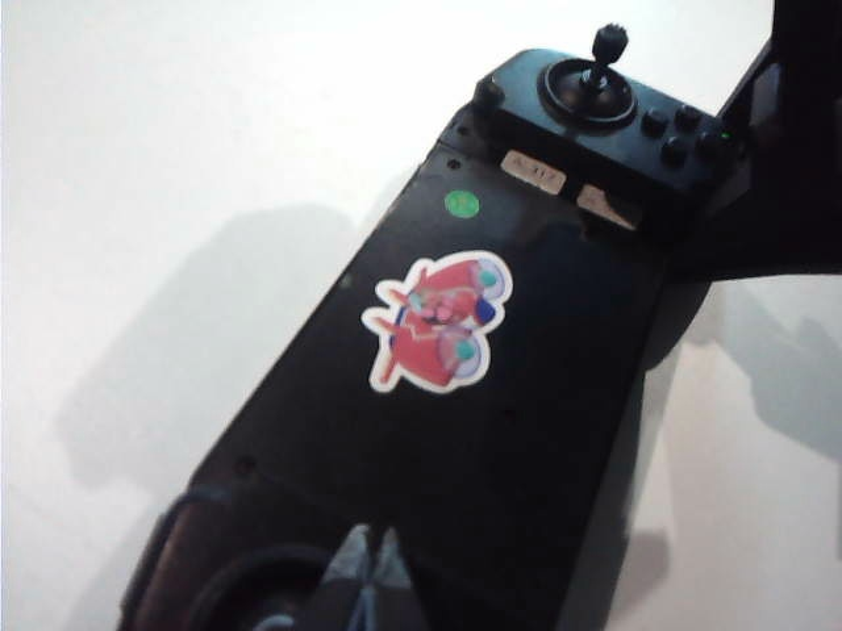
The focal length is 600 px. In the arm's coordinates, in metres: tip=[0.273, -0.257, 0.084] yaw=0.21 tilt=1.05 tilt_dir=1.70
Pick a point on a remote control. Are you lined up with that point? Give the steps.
Remote control: at (513, 396)
Where the gripper would land if lowered straight down: (355, 596)
Gap right in the image ≈ 0.032 m
Gap up in the image ≈ 0.041 m
Image right, in the arm's axes = (cos(yaw), sin(yaw)) = (cos(0.21), sin(0.21)) = (0.978, 0.208)
Image up, in the arm's axes = (-sin(yaw), cos(yaw)) = (-0.208, 0.978)
Move = gap right × image right + gap up × image up = 0.032 × (0.978, 0.208) + 0.041 × (-0.208, 0.978) = (0.023, 0.047) m
Target = tip + move = (0.273, -0.257) + (0.023, 0.047) = (0.296, -0.210) m
Distance to move = √(0.023² + 0.047²) = 0.052 m
Lined up (within 0.02 m)? 0.052 ≥ 0.02, so no
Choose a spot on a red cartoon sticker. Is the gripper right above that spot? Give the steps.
Red cartoon sticker: at (437, 322)
Where the gripper would land if lowered straight down: (355, 596)
Gap right in the image ≈ 0.014 m
Gap up in the image ≈ 0.059 m
Image right, in the arm's axes = (cos(yaw), sin(yaw)) = (cos(0.21), sin(0.21)) = (0.978, 0.208)
Image up, in the arm's axes = (-sin(yaw), cos(yaw)) = (-0.208, 0.978)
Move = gap right × image right + gap up × image up = 0.014 × (0.978, 0.208) + 0.059 × (-0.208, 0.978) = (0.001, 0.061) m
Target = tip + move = (0.273, -0.257) + (0.001, 0.061) = (0.274, -0.196) m
Distance to move = √(0.001² + 0.061²) = 0.061 m
Lined up (within 0.02 m)? 0.061 ≥ 0.02, so no
